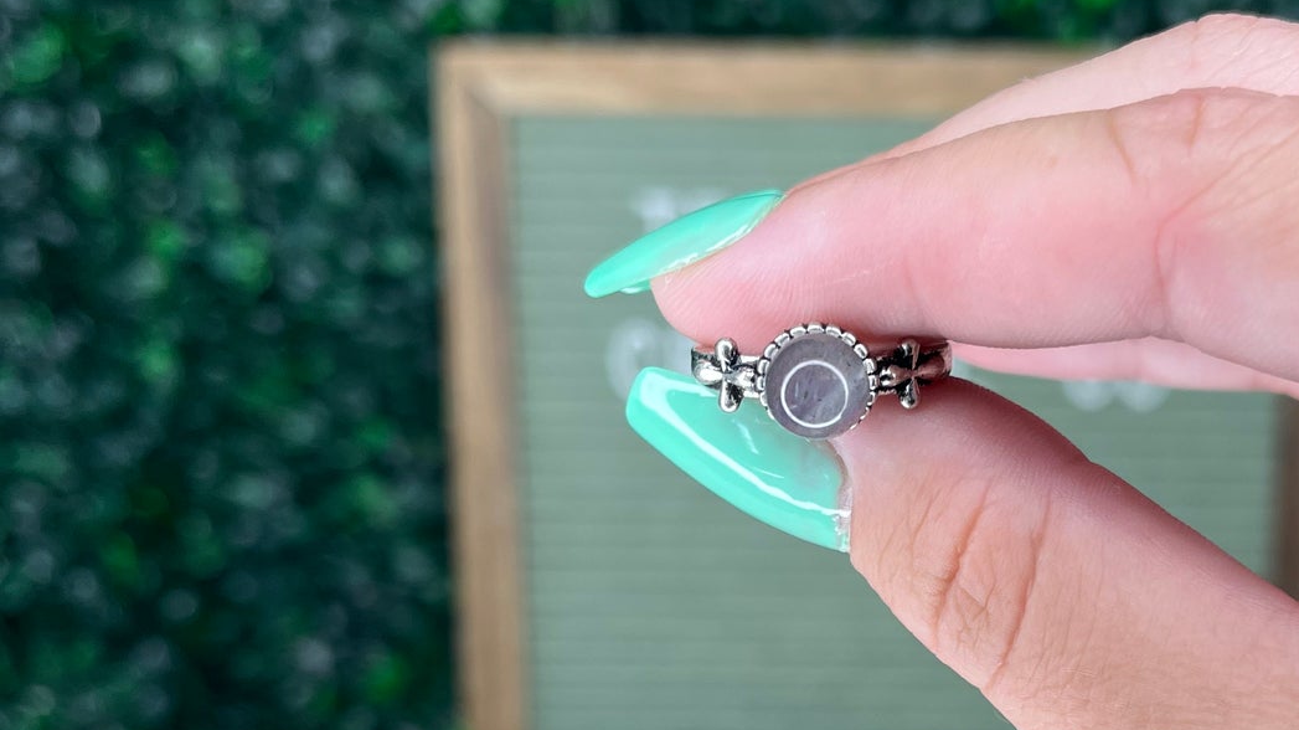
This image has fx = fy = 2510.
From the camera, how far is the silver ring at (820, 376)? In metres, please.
0.188 metres.
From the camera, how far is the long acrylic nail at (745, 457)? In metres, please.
0.205 metres.
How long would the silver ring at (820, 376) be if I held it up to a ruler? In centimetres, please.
1.9 centimetres.
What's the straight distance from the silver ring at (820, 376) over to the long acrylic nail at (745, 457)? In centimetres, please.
1.9 centimetres.
